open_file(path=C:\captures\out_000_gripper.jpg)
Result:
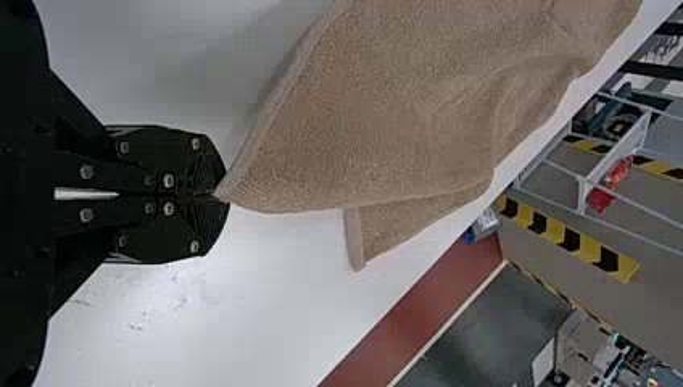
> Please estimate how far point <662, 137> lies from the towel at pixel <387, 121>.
Best guess: 260.7 centimeters.
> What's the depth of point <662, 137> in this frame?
That's 209.5 centimeters.
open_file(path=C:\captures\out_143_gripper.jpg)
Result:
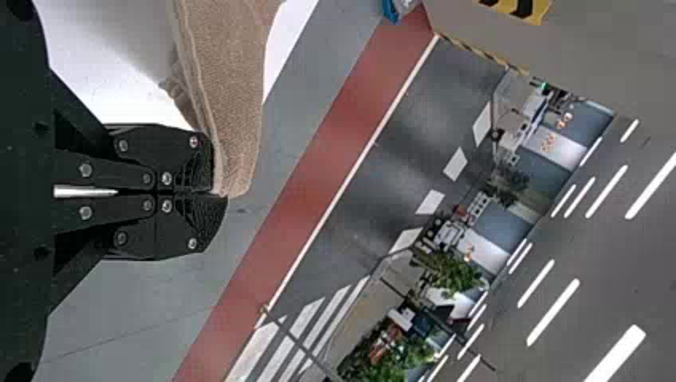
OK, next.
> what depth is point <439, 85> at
Depth: 358.0 centimeters.
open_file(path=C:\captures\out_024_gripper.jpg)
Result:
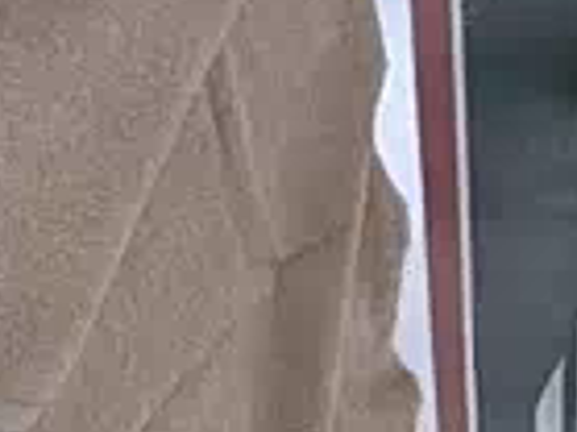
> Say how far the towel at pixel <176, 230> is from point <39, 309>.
It's about 9.4 centimeters.
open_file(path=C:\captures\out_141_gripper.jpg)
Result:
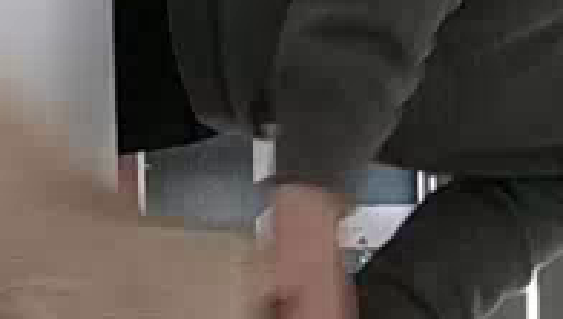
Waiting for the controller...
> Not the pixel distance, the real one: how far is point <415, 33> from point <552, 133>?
Approximately 31.2 centimeters.
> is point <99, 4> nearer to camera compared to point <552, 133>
Yes.
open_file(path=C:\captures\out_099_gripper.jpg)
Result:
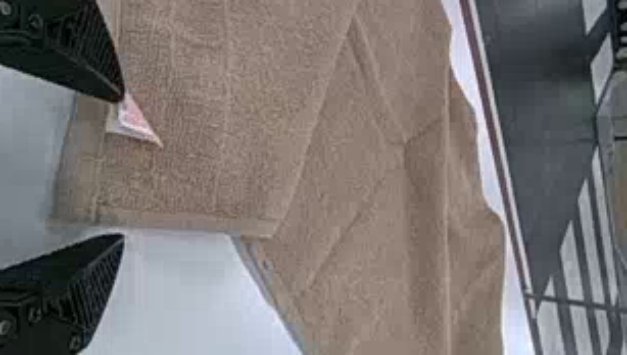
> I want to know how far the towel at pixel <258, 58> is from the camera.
That's 24.4 centimeters.
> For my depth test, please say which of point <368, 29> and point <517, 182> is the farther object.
Point <517, 182> is further.
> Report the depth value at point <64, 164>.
Estimated at 17.8 centimeters.
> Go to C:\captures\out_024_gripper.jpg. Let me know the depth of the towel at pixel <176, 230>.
Approximately 36.7 centimeters.
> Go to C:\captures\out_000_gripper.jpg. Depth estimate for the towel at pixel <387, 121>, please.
Maybe 30.3 centimeters.
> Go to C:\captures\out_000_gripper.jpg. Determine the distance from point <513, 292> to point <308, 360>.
It's about 345.5 centimeters.
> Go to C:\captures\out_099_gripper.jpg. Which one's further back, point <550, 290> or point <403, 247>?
Point <550, 290>, I'd say.
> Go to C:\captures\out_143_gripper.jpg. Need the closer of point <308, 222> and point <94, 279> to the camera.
Point <94, 279> sits closer.
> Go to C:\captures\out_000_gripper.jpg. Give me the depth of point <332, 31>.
It's 24.8 centimeters away.
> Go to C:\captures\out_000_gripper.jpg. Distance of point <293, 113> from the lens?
Roughly 25.6 centimeters from the viewpoint.
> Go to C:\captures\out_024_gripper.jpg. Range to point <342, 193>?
Roughly 46.1 centimeters.
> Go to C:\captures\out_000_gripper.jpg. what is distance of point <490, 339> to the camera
I'd say 360.9 centimeters.
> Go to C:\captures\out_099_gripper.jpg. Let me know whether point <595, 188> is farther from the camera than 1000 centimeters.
No.
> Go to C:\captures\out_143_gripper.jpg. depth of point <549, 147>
Looks like 1119.2 centimeters.
